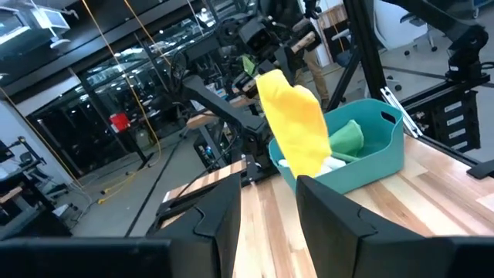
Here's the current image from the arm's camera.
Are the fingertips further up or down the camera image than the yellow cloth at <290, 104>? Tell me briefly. In the camera image, the fingertips appear further down.
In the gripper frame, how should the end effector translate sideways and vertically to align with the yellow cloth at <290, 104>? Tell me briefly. You'd move 59 mm right and 30 mm down.
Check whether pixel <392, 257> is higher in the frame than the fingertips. No.
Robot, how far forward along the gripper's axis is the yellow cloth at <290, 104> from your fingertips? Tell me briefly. Still 320 mm.
